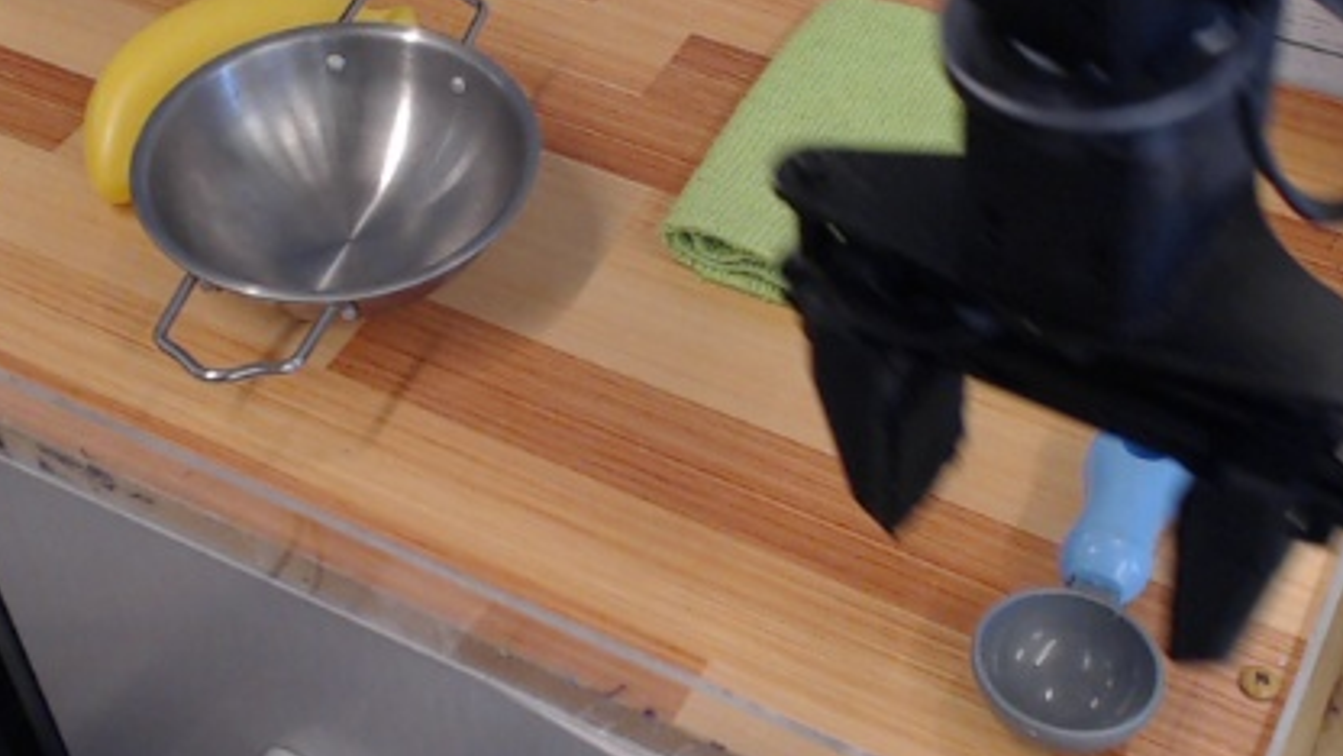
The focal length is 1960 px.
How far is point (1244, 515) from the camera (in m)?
0.280
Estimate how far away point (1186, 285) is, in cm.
28.3
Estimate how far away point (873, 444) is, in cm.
32.6
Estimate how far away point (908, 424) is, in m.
0.331
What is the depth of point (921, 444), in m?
0.339
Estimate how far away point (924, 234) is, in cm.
29.8
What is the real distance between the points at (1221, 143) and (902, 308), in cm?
5.8
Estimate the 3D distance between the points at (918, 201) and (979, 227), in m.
0.023
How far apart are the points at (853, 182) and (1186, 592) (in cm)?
8.1
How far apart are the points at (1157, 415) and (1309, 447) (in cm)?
2.4
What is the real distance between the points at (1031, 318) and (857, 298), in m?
0.035
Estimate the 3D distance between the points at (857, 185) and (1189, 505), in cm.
7.0
